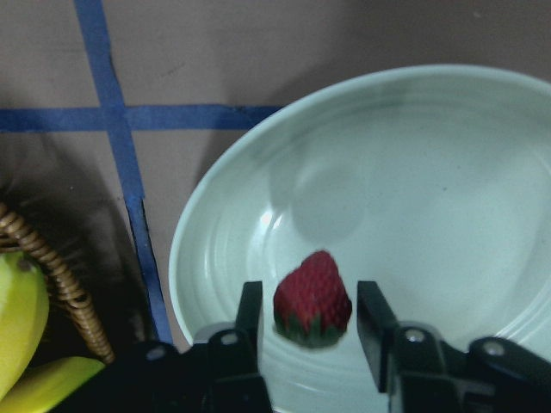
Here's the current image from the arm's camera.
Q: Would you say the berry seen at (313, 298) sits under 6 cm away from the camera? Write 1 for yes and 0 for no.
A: 0
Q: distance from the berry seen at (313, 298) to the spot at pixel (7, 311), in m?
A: Somewhere around 0.10 m.
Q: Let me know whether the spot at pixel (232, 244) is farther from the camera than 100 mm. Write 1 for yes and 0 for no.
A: 1
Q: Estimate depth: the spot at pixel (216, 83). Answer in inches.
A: The depth is 6 in.
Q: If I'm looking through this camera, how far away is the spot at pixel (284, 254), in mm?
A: 184 mm from the camera.
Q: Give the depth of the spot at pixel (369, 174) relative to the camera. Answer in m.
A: That's 0.16 m.
